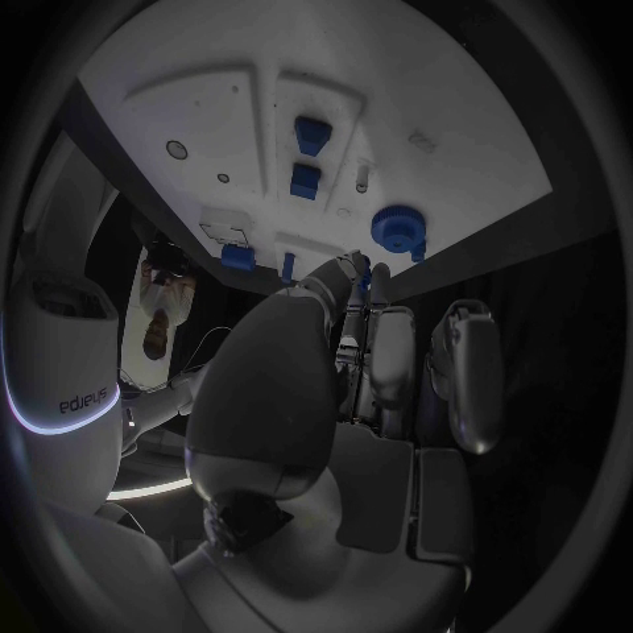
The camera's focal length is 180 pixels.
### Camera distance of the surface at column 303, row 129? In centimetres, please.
9 centimetres

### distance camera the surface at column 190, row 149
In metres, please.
0.10 metres

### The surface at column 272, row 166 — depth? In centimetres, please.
14 centimetres

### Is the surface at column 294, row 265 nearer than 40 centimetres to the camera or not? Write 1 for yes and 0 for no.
1

